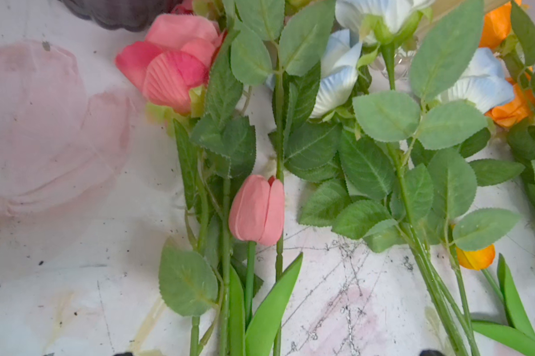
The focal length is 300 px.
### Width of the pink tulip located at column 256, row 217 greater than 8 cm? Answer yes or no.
No

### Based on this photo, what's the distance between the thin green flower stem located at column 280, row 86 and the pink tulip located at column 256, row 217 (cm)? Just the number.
9.4

